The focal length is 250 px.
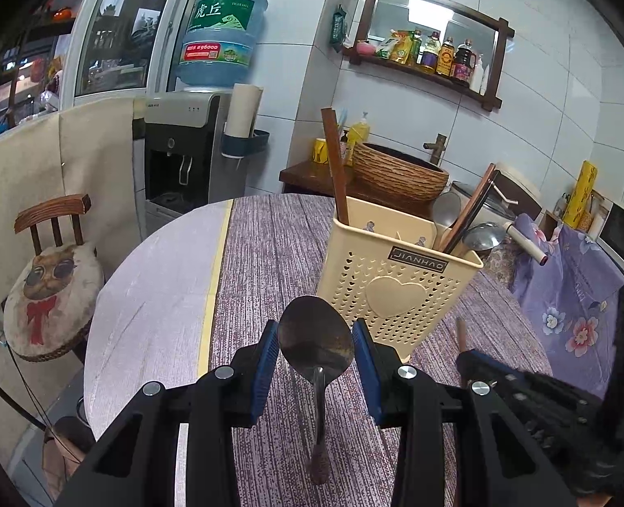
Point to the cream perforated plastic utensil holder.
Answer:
(397, 282)

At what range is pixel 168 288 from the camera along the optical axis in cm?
28.8

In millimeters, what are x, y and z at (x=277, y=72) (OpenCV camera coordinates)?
(-126, -652, 723)

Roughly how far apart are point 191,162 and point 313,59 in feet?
1.84

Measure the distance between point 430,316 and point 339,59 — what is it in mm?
1192

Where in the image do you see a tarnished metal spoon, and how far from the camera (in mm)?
(316, 347), 116 mm

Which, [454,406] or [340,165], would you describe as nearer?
[454,406]

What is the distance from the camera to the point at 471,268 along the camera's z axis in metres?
0.19

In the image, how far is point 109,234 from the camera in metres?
0.69

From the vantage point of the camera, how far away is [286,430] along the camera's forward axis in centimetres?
18.1

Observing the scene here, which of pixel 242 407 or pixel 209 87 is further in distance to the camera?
pixel 209 87

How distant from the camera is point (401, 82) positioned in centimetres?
92.1

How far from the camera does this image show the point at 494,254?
71.4cm

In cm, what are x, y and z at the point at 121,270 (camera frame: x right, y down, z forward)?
(-27.9, 2.2, 28.8)

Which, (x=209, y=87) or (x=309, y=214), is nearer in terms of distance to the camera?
(x=309, y=214)

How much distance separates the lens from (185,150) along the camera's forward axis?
66.8 centimetres

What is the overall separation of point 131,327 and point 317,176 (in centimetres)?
77.2

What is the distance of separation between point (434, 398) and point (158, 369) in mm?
245

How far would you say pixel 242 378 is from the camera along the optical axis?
0.252 ft
